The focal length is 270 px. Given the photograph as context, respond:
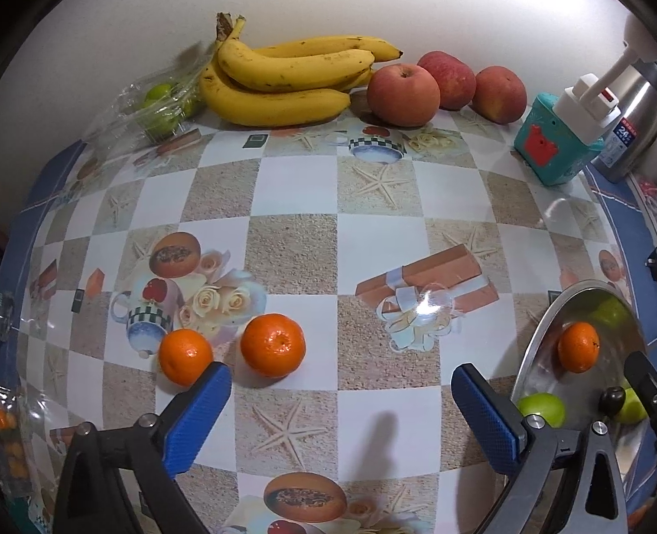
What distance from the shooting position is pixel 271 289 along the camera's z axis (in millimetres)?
176

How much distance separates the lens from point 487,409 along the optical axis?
71mm

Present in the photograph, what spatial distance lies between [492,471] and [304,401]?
146mm

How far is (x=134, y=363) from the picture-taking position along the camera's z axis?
157mm

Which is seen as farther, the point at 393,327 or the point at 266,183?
the point at 266,183

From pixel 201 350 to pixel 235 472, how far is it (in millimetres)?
85

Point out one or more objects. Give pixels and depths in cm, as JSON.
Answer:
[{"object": "bowl", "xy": [547, 322], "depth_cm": 12.6}]

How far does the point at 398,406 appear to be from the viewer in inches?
5.65

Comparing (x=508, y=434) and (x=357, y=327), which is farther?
(x=357, y=327)

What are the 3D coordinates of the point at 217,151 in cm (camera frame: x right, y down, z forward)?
(-11.0, -11.6, 23.1)

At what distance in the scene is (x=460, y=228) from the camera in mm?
189

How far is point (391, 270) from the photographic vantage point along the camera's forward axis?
17.8cm

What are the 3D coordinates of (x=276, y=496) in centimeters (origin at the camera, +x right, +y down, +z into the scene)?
(-3.5, 14.5, 12.0)

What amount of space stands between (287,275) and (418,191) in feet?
0.403

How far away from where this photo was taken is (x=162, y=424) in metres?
0.061

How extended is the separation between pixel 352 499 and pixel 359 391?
7.5cm

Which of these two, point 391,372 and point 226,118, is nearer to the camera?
point 391,372

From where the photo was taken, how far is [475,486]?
0.114 m
